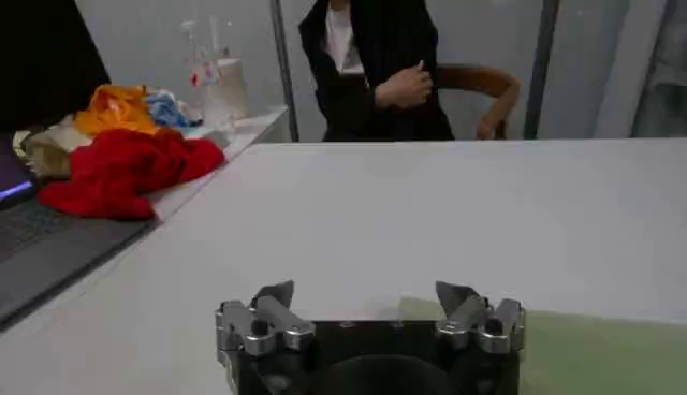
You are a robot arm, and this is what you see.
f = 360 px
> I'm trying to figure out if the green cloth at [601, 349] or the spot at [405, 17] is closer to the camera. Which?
the green cloth at [601, 349]
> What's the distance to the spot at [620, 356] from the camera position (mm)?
251mm
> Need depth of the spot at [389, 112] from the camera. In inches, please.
40.1in
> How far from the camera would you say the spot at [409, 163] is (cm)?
57.3cm
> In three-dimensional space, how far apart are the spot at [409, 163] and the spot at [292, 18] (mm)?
1521mm
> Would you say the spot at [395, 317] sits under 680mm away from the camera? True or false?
true
